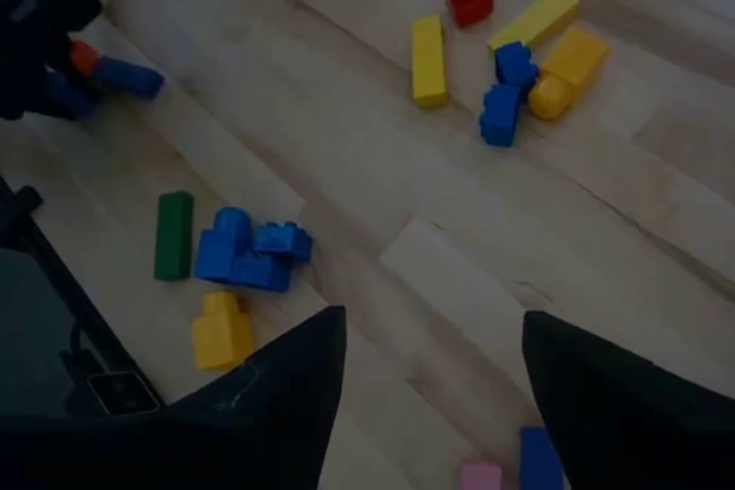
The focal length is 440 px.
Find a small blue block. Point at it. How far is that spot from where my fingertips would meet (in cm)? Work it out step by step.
Where the fingertips would meet: at (440, 322), depth ≈ 10.9 cm
Small blue block: at (497, 120), depth ≈ 30.6 cm
Ahead = object depth - fingertip depth = 30.6 - 10.9 = 19.7 cm
Right of the fingertips ≈ 5.8 cm
Down from the fingertips ≈ -10.6 cm
Distance = √(ahead² + right² + down²) = √(19.7² + 5.8² + (-10.6)²) = 23.1 cm
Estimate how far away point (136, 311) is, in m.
0.379
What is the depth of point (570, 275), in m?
0.299
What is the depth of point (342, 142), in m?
0.369
